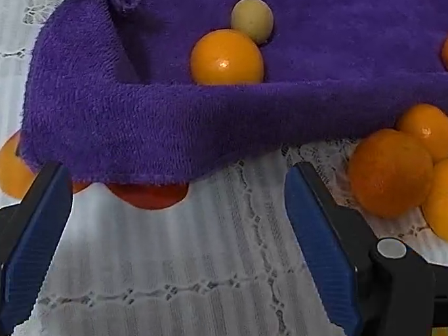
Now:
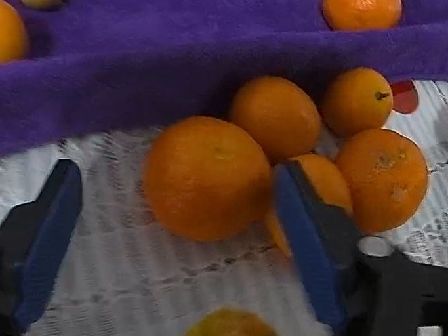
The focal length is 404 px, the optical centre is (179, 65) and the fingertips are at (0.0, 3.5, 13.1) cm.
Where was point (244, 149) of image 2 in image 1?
[420, 150]
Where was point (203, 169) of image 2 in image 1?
[398, 161]
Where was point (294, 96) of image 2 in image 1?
[440, 118]
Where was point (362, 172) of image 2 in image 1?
out of view
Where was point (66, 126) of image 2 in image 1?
[297, 135]
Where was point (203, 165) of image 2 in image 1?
[398, 157]
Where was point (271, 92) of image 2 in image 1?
[426, 114]
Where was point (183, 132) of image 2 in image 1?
[383, 138]
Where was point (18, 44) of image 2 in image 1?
[260, 69]
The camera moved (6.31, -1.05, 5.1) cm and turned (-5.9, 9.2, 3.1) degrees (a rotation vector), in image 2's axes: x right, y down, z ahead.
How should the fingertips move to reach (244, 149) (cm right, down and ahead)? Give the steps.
Same point in image 1: (420, 150)
Lens distortion: too large to triangulate
Estimated depth ≈ 12.3 cm
Right of the camera = (x - centre x) × depth / focal length = (244 - 179) × 12.3 / 404 = 2.0 cm
Down from the camera = (y - centre y) × depth / focal length = (149 - 65) × 12.3 / 404 = 2.6 cm
From the fingertips = (right, down, depth) - fingertips = (2.0, 2.6, 12.3) - (0.0, 3.5, 13.1) = (2.0, -0.9, -0.8) cm
Would the fingertips close on that exact spot? maybe
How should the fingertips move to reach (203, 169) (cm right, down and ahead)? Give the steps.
Same point in image 1: (398, 161)
Lens distortion: too large to triangulate
Estimated depth ≈ 11.6 cm
Right of the camera = (x - centre x) × depth / focal length = (203 - 179) × 11.6 / 404 = 0.7 cm
Down from the camera = (y - centre y) × depth / focal length = (169 - 65) × 11.6 / 404 = 3.0 cm
From the fingertips = (right, down, depth) - fingertips = (0.7, 3.0, 11.6) - (0.0, 3.5, 13.1) = (0.7, -0.5, -1.5) cm
Would the fingertips close on that exact spot? yes
